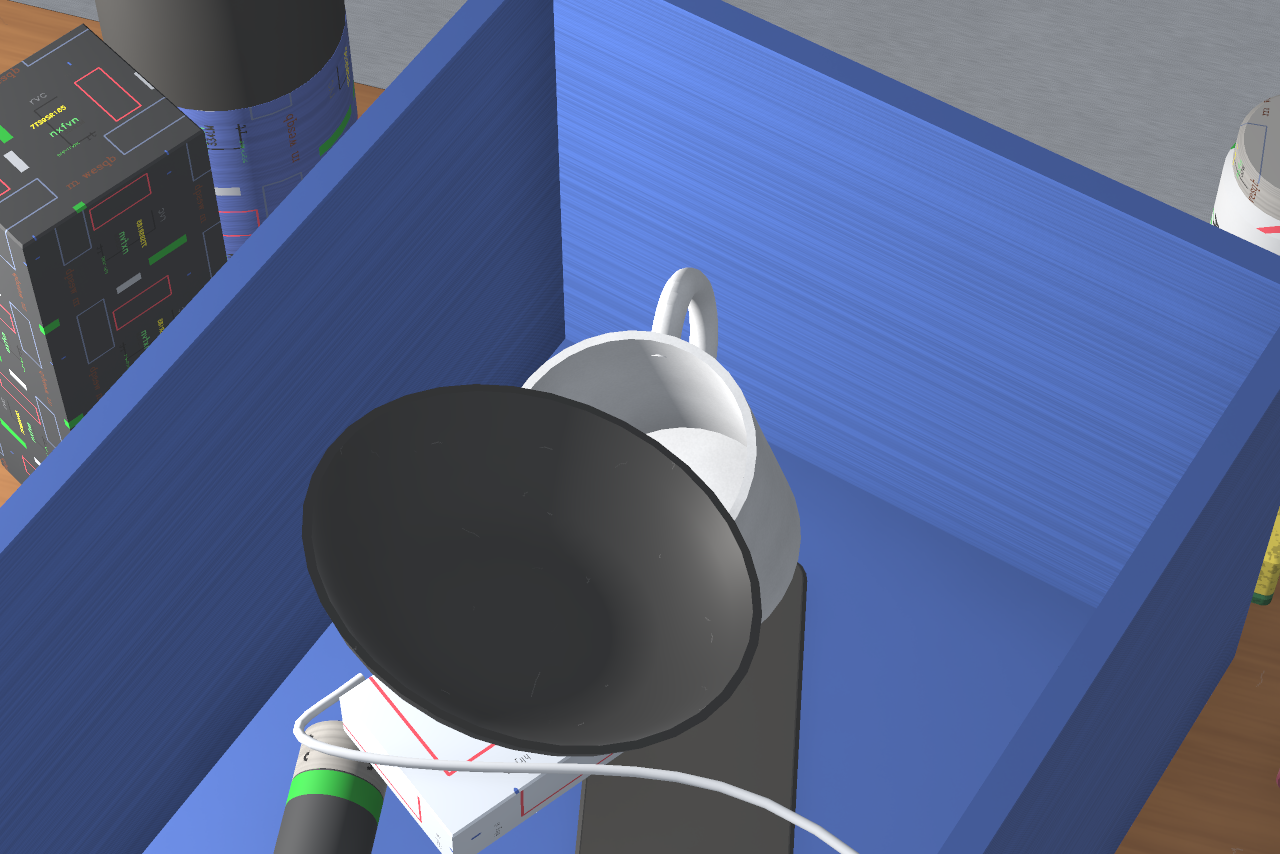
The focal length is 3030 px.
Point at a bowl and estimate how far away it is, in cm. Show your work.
Position in the image: (531, 570)
Edges: (313, 472), (747, 669)
Span in pixels = √((747 − 313)² + (669 − 472)²) = 477 px
Physical span ≈ 14.4 cm
Depth = focal length × physical span ÷ span in pixels = 3030 × 14.4 ÷ 477 = 91.5 cm
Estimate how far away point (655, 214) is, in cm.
110.7
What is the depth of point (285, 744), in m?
1.10
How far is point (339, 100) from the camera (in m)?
1.11
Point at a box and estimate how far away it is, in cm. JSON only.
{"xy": [90, 234], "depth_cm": 100.7}
